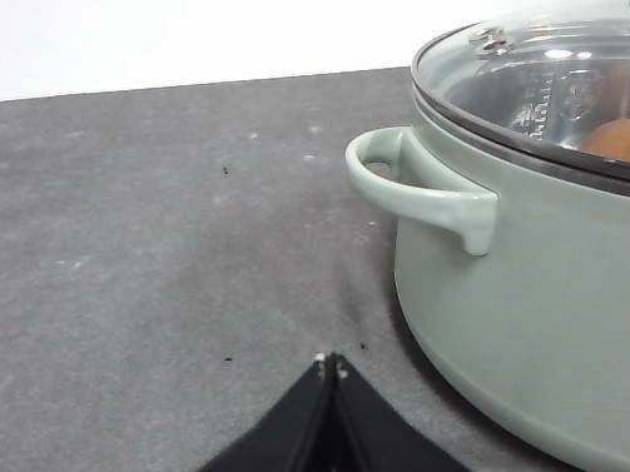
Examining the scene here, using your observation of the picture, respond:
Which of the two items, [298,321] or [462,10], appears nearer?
[298,321]

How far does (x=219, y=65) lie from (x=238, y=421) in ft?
1.878

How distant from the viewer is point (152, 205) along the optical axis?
1.540 feet

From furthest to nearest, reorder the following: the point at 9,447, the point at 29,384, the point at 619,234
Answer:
the point at 29,384 → the point at 9,447 → the point at 619,234

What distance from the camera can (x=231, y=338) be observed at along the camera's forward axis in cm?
32.3

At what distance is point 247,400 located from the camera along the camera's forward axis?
28.3cm

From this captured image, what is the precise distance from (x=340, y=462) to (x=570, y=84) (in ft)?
0.935

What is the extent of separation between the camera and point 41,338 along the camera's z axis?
1.094 feet

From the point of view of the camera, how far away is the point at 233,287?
366 millimetres

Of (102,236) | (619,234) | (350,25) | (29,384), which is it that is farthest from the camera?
(350,25)

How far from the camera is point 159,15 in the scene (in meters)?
0.709

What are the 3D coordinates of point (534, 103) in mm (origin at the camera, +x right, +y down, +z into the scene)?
(122, -74, 317)

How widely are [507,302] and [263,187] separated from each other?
0.312 m

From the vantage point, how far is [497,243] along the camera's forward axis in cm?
20.0

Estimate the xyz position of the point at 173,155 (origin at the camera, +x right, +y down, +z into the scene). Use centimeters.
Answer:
(-13.6, -7.7, 55.6)

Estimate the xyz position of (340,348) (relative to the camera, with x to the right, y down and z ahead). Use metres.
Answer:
(0.014, 0.062, 0.311)

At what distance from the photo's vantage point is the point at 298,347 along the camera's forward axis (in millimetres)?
313

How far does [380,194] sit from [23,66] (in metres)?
0.669

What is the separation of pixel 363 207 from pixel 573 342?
26.8 cm

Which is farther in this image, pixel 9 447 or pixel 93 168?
pixel 93 168

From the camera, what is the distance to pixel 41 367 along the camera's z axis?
31.2 cm

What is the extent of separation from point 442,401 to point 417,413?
0.050ft
